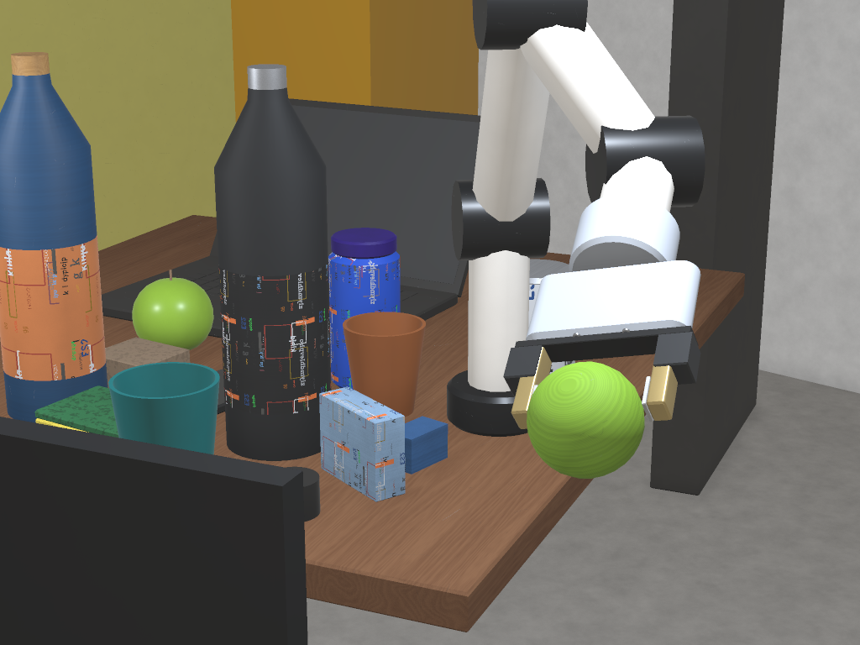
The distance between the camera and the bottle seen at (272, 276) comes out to one hundred twelve centimetres.
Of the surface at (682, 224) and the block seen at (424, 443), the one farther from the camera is the surface at (682, 224).
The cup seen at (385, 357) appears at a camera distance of one hundred twenty-three centimetres.
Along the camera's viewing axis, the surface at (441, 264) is one hundred sixty-one centimetres out.
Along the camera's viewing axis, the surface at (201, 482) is sixty-nine centimetres out.
